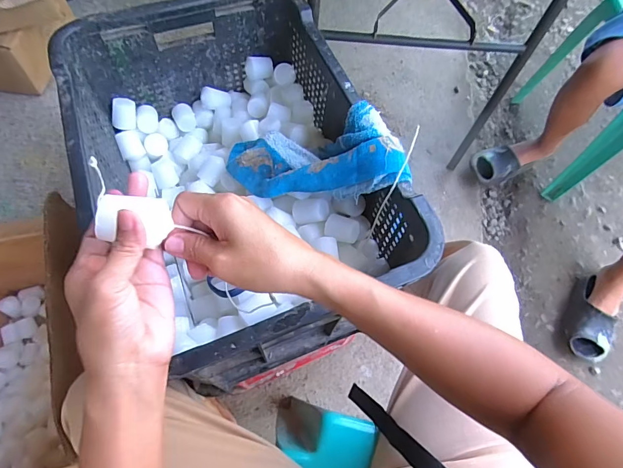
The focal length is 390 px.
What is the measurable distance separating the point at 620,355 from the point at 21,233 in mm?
1443

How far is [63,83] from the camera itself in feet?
1.700

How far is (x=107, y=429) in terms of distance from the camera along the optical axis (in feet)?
0.843

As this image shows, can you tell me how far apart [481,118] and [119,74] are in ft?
2.830

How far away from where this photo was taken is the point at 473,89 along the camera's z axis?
138.7 cm

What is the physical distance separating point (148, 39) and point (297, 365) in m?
0.731

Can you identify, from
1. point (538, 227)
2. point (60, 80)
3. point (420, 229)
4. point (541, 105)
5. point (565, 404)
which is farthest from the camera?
point (541, 105)

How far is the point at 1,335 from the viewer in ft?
2.848

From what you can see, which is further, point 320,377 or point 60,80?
point 320,377

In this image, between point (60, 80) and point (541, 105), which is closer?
point (60, 80)

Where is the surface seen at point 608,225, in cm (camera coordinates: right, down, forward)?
(88.5, -2.4, 116.1)

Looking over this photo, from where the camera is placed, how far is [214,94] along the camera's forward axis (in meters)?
0.722

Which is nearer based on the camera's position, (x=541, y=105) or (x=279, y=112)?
(x=279, y=112)

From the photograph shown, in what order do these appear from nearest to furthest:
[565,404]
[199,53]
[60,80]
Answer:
[565,404], [60,80], [199,53]

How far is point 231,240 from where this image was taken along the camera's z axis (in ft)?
0.950

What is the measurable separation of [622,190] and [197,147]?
1.289 m

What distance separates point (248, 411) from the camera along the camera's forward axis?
2.945 ft

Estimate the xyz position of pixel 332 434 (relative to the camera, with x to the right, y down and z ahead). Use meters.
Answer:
(0.028, 0.267, 0.519)

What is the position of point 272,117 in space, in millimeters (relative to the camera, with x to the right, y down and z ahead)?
(-66, -198, 661)

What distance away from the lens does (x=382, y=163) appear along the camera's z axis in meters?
0.477

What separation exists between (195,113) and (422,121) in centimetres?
83.7

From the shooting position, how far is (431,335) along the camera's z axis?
0.292 meters

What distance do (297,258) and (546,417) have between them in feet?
0.666
